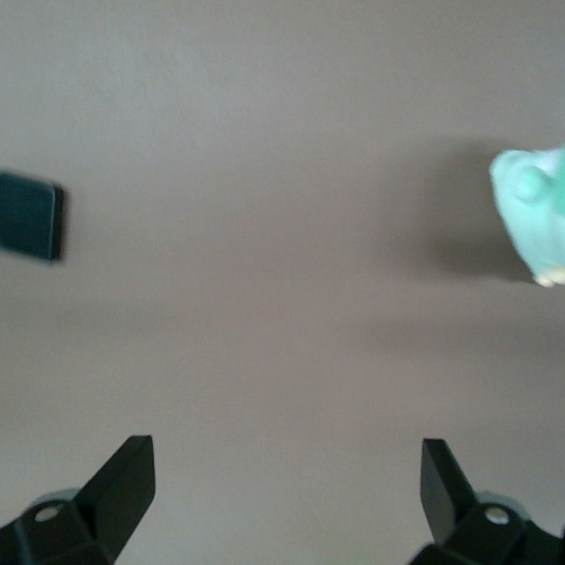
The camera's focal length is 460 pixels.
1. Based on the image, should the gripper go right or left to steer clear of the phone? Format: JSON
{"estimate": "right"}
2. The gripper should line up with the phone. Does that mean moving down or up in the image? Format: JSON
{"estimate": "up"}
